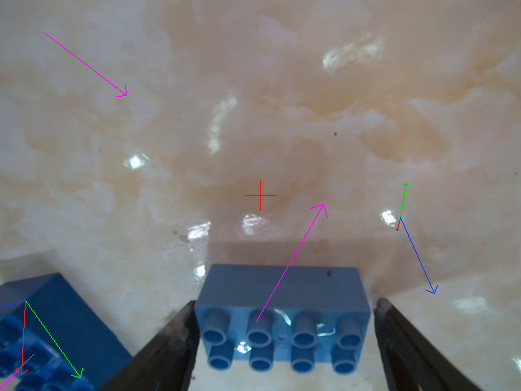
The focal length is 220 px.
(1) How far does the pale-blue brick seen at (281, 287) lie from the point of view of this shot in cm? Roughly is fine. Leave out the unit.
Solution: 8
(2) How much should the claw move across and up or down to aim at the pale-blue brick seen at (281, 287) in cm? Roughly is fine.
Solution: left by 0, up by 2
